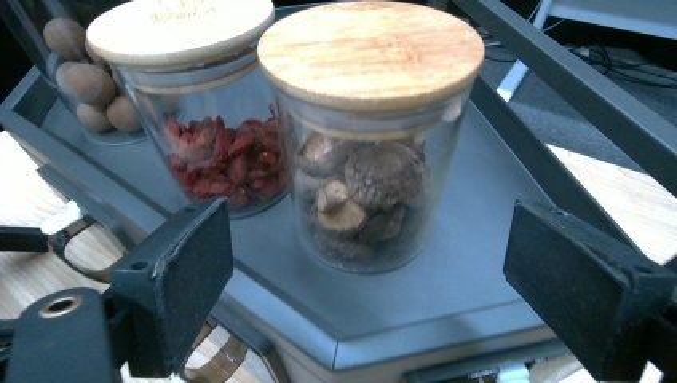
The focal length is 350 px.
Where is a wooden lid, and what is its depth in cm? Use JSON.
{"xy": [360, 56], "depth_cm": 9.6}
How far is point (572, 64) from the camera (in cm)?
15.4
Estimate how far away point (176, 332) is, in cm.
6.7
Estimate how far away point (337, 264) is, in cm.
14.6
